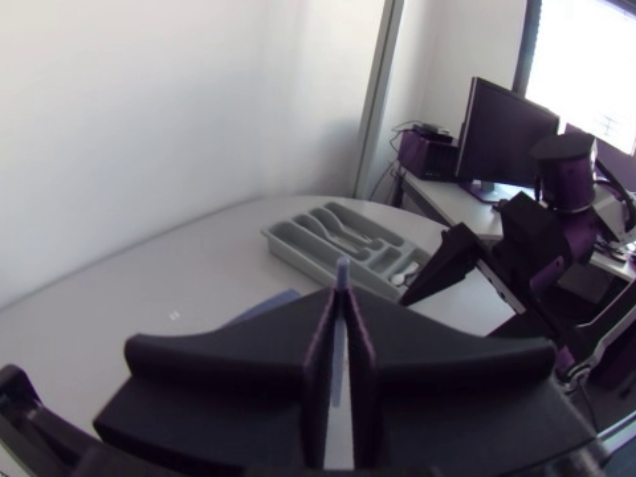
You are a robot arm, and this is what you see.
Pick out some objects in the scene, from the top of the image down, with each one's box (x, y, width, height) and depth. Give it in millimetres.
black computer monitor: [456, 77, 103, 124], 1201 mm
black box: [398, 130, 60, 52], 1398 mm
gray cutlery tray: [261, 203, 170, 98], 719 mm
blue flat object: [223, 289, 78, 38], 303 mm

